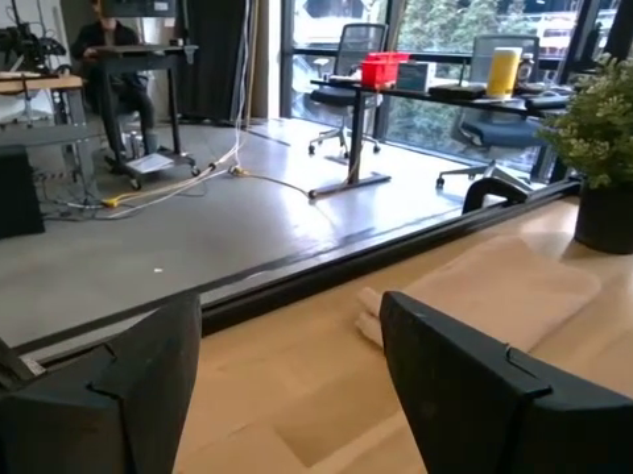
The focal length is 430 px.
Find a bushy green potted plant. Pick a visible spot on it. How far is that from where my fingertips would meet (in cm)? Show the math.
Where the fingertips would meet: at (292, 315), depth ≈ 11.0 cm
Bushy green potted plant: at (608, 137), depth ≈ 44.2 cm
Ahead = object depth - fingertip depth = 44.2 - 11.0 = 33.2 cm
Right of the fingertips ≈ 36.2 cm
Down from the fingertips ≈ -12.8 cm
Distance = sqrt(ahead^2 + right^2 + down^2) = sqrt(33.2^2 + 36.2^2 + (-12.8)^2) = 50.8 cm
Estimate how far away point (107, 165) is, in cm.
353.5
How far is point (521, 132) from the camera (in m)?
2.658
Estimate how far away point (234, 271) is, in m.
2.047
